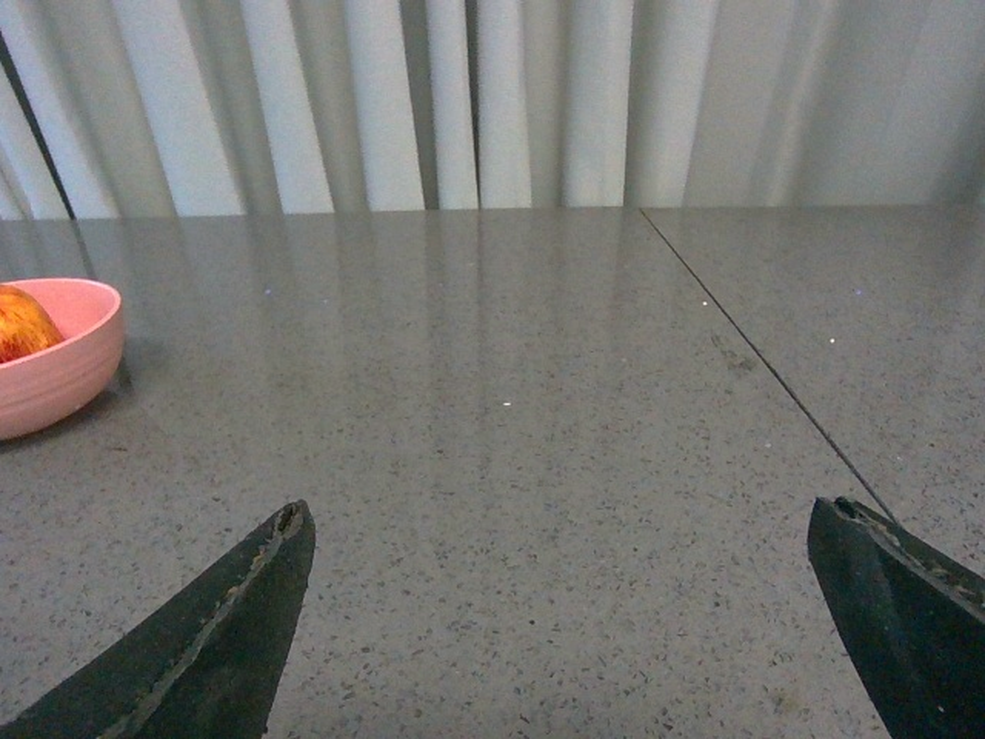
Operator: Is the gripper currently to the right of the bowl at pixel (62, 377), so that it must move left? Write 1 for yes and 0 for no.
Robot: 1
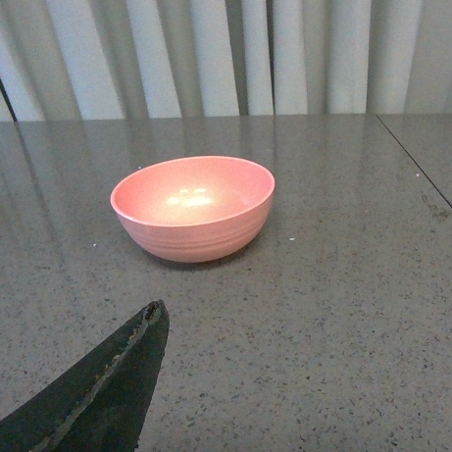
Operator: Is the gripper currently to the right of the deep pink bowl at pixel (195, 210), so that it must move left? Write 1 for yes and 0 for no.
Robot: 1
